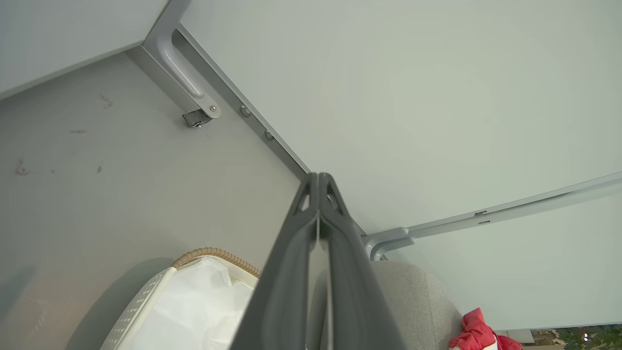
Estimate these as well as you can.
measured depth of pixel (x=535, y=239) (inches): 30.5
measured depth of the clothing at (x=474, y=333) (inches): 18.5
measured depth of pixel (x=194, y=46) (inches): 23.0
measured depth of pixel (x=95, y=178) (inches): 15.3
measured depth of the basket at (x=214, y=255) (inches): 14.2
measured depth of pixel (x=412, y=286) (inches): 21.8
